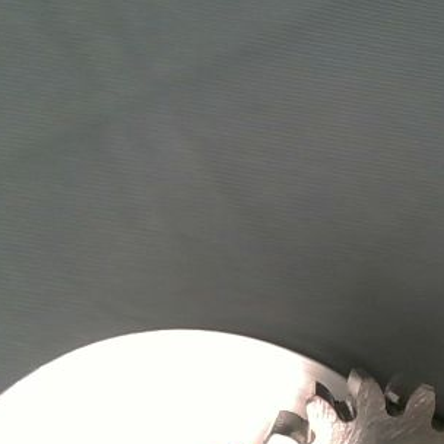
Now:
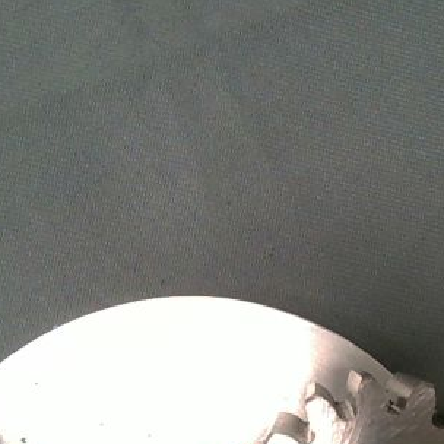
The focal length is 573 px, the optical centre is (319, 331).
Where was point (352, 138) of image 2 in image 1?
[303, 167]
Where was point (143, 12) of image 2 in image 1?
[95, 64]
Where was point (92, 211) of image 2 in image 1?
[63, 257]
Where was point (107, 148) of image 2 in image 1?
[71, 196]
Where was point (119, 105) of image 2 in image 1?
[79, 155]
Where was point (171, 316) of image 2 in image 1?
[144, 351]
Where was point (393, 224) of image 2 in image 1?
[348, 245]
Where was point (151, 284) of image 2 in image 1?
[124, 321]
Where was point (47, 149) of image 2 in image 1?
[15, 202]
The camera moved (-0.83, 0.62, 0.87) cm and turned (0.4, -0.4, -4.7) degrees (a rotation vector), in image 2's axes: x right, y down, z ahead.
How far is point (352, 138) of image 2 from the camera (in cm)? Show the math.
In image 1: (303, 167)
Lens distortion: small
Corrected for the turn = (303, 167) rotated by (-0.4, 0.4, 4.7) degrees = (320, 171)
Disparity in y = 171 - 138 = 33 px
Pixels from centre = 171 - 331 = -160 px
Depth = (focal length × move down - pixels from centre × move ahead) / disparity = (573 × 0.62 - (-160) × 0.87) / 33 = (355.26 - (-139.2)) / 33 = 494.46 / 33 = 15.0 cm
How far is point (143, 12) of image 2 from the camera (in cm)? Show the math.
In image 1: (95, 64)
Lens distortion: too large to triangulate
Depth ≈ 14.4 cm
